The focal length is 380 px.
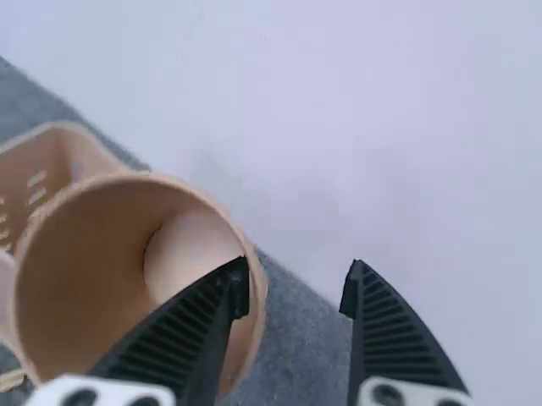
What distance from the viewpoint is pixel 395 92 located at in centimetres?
27.1

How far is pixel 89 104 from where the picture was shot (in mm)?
383

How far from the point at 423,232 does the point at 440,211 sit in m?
0.026

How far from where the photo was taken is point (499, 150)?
268 mm

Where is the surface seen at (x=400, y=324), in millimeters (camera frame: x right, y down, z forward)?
(31, 31, 98)

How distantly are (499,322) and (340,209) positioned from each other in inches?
7.16

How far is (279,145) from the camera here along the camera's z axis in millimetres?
329

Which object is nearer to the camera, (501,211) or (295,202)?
(501,211)

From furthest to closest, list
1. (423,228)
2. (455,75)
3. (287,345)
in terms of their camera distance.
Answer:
(287,345) > (423,228) > (455,75)

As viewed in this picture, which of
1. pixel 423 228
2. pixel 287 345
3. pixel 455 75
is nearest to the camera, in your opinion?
pixel 455 75

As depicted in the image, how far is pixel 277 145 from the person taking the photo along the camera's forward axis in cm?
33.0

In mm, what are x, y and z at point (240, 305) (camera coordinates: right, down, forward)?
(-12, 33, 121)

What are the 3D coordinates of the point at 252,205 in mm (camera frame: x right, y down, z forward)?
(-27, 3, 379)

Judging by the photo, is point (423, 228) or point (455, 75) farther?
point (423, 228)

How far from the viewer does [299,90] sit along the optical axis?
0.967 ft

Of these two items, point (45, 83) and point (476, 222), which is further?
point (45, 83)

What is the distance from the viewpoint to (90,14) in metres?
0.324

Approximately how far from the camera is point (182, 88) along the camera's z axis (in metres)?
0.333

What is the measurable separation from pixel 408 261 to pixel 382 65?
0.585 feet

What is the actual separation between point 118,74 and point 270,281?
0.247 metres

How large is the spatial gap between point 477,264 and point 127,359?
0.316 meters

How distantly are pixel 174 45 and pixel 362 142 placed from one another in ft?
0.562

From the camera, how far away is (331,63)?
0.902 ft
